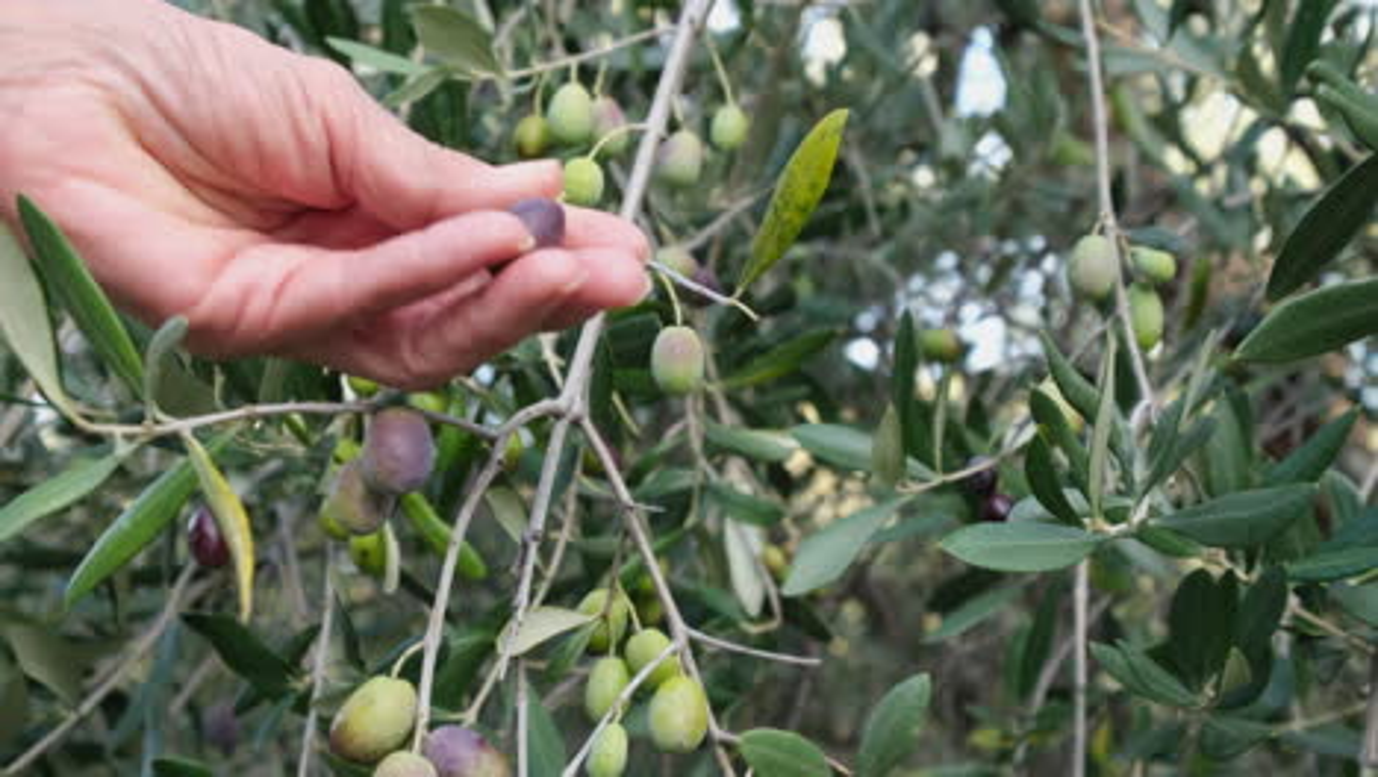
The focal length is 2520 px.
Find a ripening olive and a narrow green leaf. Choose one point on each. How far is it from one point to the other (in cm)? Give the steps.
Ripening olive: at (375, 719), depth ≈ 52.9 cm
Narrow green leaf: at (80, 295), depth ≈ 52.3 cm
Gap across the image ≈ 10.8 cm
Depth gap = 52.9 − 52.3 = 0.6 cm
Distance = √(gap across the image² + depth gap²) = √(10.8² + 0.6²) = 10.8 cm
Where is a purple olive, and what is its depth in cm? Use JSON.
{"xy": [398, 451], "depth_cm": 55.4}
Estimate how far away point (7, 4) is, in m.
0.593
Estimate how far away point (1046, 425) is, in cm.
54.7
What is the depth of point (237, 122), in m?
0.590
